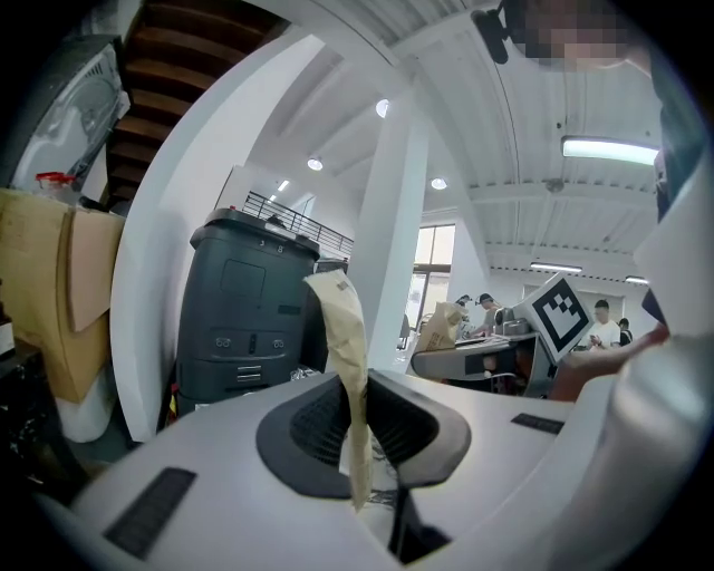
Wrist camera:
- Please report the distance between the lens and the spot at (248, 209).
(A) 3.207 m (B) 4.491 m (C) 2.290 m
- B
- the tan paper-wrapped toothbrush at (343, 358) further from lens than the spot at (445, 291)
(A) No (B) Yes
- A
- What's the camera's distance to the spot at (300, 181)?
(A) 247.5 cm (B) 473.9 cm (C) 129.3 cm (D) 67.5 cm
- B
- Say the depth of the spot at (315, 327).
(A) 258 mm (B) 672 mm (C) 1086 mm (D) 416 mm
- C
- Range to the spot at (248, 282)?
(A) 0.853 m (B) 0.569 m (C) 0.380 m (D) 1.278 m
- B
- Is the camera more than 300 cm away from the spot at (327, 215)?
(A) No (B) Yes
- B
